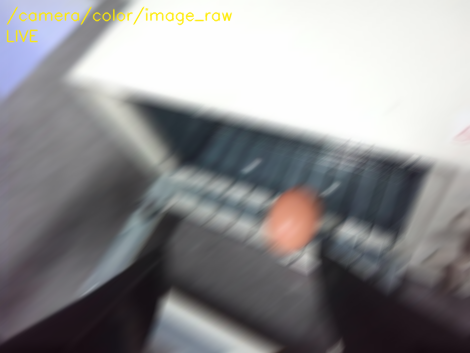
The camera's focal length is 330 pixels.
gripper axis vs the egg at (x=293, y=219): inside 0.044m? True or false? false
